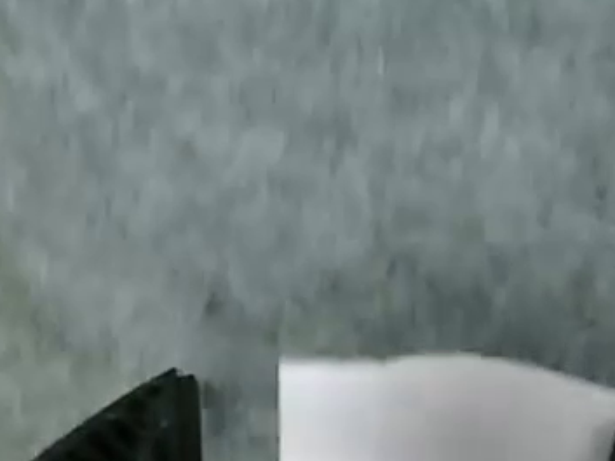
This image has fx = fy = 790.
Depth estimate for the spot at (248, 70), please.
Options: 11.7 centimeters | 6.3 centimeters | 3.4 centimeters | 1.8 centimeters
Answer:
11.7 centimeters
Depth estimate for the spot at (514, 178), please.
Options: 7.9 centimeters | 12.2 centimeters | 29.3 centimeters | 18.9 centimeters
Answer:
12.2 centimeters
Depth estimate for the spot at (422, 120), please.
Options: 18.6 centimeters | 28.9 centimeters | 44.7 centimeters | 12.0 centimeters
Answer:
12.0 centimeters
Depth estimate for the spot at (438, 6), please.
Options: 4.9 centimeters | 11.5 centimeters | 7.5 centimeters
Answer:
11.5 centimeters
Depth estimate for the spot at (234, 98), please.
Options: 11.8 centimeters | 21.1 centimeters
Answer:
11.8 centimeters
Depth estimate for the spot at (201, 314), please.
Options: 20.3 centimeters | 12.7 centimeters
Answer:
12.7 centimeters
